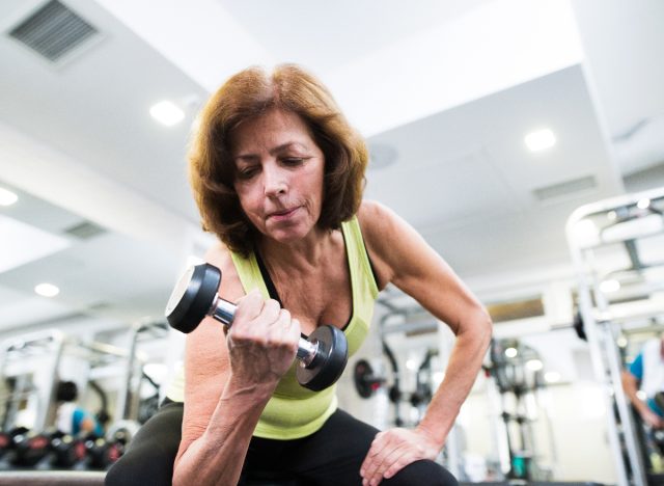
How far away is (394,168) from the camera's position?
3.72 metres

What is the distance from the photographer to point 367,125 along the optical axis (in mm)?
3344

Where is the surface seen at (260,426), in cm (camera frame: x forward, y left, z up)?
(91, 13, -34)

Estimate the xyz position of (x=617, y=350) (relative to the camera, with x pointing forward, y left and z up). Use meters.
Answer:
(2.70, -1.55, -0.58)

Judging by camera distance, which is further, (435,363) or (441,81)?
(435,363)

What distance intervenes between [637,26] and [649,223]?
1224 millimetres

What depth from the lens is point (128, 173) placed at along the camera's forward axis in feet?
12.4

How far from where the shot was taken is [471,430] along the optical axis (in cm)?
938

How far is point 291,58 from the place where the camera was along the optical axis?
340 centimetres

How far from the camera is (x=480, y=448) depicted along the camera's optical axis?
9172mm

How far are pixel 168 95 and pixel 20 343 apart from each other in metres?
3.51

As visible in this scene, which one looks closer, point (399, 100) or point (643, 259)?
point (399, 100)

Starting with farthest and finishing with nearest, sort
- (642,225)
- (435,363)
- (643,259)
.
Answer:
(435,363) > (643,259) > (642,225)

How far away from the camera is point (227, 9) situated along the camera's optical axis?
10.1 feet

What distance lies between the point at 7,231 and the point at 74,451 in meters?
1.92

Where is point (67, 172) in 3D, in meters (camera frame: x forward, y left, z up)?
(3.55, 1.89, 0.50)

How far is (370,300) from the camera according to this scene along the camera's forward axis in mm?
1033

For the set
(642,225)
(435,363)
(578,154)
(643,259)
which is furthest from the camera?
(435,363)

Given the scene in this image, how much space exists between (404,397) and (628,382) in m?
2.86

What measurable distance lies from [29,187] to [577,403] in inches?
332

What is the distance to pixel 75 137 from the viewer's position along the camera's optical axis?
338 cm

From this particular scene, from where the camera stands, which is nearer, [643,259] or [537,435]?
[643,259]

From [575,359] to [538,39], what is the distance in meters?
6.22
